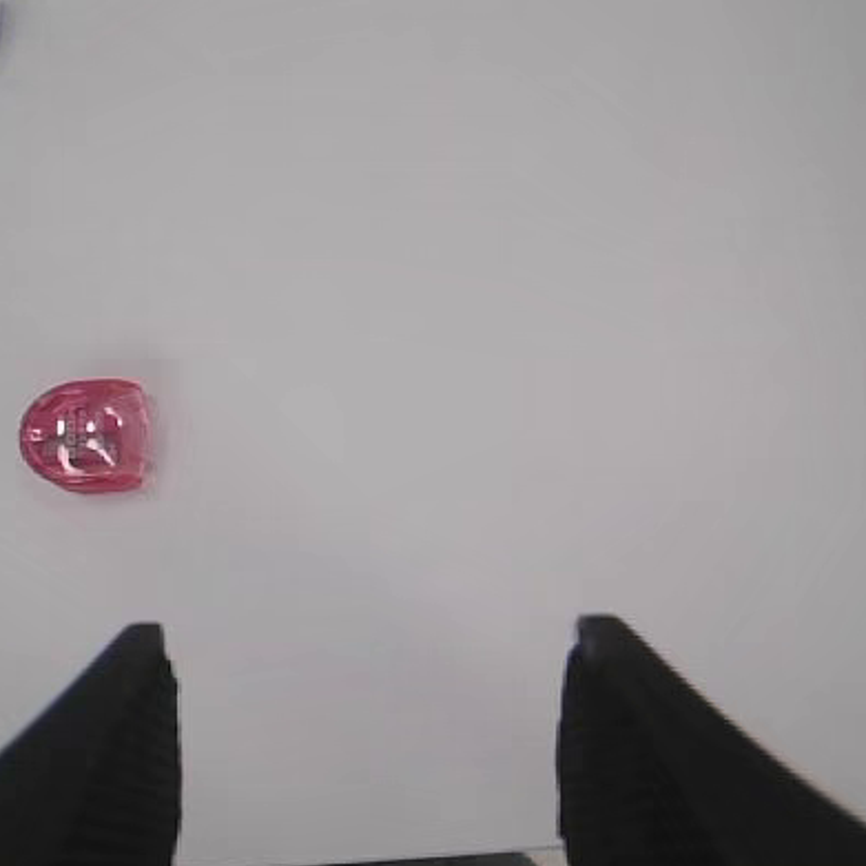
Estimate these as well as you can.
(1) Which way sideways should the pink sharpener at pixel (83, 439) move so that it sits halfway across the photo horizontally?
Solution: right
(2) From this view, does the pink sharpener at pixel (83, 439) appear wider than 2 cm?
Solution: yes
